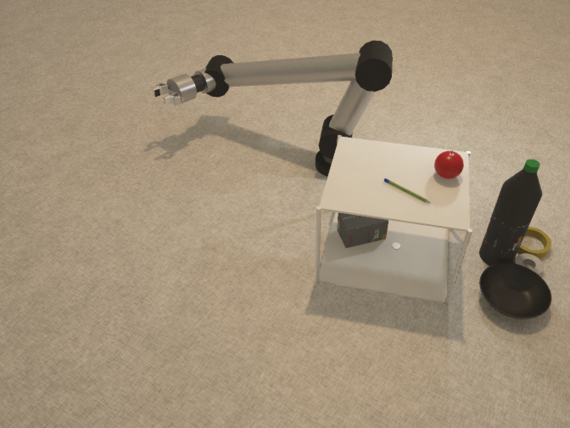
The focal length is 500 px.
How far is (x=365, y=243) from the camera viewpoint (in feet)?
4.42

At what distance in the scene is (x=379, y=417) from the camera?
1015 mm

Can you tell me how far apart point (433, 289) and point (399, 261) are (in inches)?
4.49

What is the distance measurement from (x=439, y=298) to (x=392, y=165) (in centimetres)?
34.6

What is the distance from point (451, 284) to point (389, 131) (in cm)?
73.3

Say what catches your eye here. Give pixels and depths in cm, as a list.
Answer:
- bottle (511, 215): 115.4 cm
- bowl (515, 290): 122.1 cm
- box (360, 229): 130.3 cm

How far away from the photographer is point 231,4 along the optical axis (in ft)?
8.35

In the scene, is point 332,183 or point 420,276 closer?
point 332,183

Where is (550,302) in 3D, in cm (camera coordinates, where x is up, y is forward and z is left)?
(-20.7, 114.8, -61.9)

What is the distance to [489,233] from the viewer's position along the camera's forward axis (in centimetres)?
124.0

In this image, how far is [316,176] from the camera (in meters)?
1.57

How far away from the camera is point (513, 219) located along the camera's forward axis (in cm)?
115.9

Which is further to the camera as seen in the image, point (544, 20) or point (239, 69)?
point (544, 20)

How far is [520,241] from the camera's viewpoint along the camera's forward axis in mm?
1218

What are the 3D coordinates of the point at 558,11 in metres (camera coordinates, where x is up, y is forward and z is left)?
(0.990, 2.402, -1.338)

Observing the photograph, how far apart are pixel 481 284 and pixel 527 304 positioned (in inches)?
4.67

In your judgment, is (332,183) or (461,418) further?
(332,183)

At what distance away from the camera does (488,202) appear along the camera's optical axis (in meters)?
1.46
